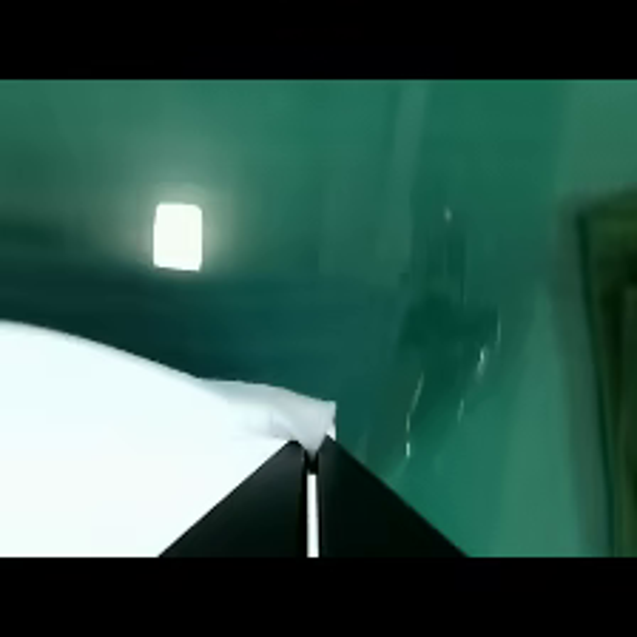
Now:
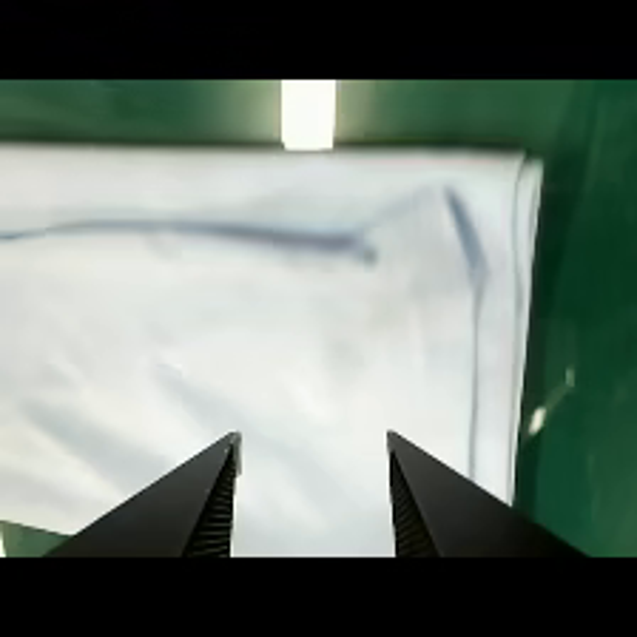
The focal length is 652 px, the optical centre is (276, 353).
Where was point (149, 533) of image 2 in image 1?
on the gripper
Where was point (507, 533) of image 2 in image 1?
on the gripper
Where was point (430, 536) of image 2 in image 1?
on the gripper
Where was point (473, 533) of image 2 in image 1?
on the gripper
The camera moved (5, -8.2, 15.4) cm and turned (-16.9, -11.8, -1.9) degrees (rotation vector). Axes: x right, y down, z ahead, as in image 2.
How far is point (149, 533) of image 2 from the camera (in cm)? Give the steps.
In image 1: it moves with the camera, so can't triangulate
Depth ≈ 11.1 cm
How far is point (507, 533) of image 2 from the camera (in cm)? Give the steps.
In image 1: it moves with the camera, so can't triangulate
Depth ≈ 11.1 cm
